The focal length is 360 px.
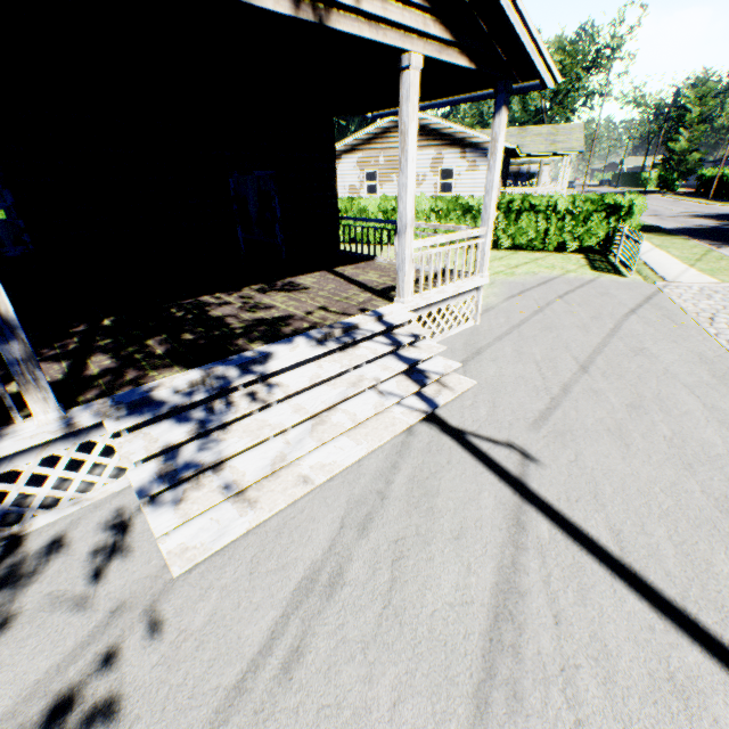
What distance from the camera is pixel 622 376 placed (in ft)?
19.9

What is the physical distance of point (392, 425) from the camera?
4.71 m

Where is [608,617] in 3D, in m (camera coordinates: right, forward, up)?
(1.87, 2.79, -1.94)

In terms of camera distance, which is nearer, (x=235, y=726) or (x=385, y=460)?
(x=235, y=726)

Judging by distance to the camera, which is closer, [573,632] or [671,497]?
[573,632]

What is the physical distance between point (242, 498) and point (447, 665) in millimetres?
2271

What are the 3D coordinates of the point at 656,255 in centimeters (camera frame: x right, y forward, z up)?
(1138, 1420, 424)

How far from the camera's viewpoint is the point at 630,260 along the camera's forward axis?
11.9 metres

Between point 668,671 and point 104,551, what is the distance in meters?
4.59

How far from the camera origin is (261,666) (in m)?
2.56

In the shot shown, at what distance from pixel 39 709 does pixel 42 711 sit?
0.03m

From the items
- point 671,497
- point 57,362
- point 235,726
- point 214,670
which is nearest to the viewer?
point 235,726

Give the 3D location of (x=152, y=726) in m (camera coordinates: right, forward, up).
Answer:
(-1.34, 2.29, -2.28)

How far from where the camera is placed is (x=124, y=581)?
3135 mm

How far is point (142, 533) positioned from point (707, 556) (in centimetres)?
520

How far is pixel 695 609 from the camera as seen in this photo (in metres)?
2.82

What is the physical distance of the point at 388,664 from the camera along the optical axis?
8.38 ft

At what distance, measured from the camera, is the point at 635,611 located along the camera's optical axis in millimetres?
2826

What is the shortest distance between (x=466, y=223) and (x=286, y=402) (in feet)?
48.2

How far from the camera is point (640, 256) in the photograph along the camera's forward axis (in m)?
14.1

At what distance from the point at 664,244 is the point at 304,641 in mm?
20833

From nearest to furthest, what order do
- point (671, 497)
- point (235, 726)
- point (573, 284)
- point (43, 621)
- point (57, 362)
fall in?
point (235, 726)
point (43, 621)
point (671, 497)
point (57, 362)
point (573, 284)

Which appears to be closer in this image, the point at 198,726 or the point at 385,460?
the point at 198,726
